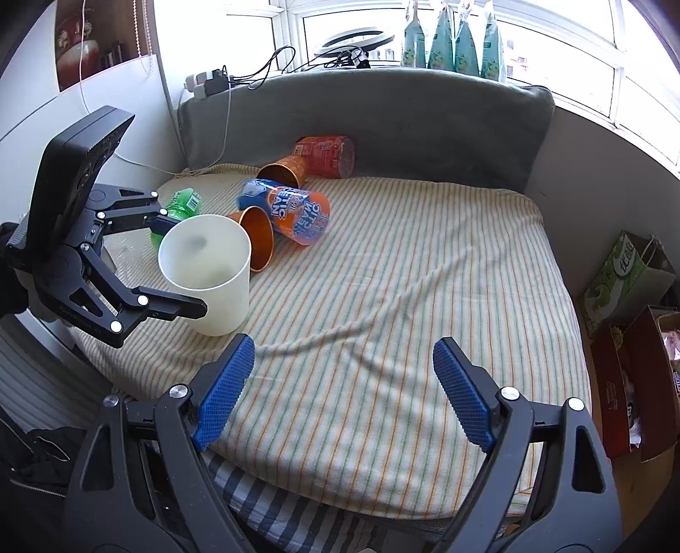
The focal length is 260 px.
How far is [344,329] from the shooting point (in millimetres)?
221

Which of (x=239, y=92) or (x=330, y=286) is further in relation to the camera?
(x=239, y=92)

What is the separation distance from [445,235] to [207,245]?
0.873 feet

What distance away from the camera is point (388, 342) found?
0.213 meters

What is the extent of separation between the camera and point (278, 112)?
1.451 ft

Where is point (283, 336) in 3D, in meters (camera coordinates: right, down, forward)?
(-0.053, 0.060, 0.227)

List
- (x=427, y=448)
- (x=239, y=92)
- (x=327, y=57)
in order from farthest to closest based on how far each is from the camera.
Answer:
(x=327, y=57), (x=239, y=92), (x=427, y=448)

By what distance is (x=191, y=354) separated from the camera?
0.693 ft

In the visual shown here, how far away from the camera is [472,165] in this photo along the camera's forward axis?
402 mm

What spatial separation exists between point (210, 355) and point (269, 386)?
6.7 cm

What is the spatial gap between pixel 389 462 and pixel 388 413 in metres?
0.038

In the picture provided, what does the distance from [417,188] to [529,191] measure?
0.781 ft

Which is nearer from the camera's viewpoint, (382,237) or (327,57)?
(382,237)

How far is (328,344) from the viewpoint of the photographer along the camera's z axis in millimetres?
216

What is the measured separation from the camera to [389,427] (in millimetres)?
161

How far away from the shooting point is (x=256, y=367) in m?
0.204

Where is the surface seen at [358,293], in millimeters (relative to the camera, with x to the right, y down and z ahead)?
(16, 23, 254)

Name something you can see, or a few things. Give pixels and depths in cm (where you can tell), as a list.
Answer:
- cup [208,276]: 22.9 cm
- green bottle [181,208]: 33.2 cm
- box [629,370]
- grey backrest [382,123]: 40.9 cm
- red can [327,155]: 41.4 cm
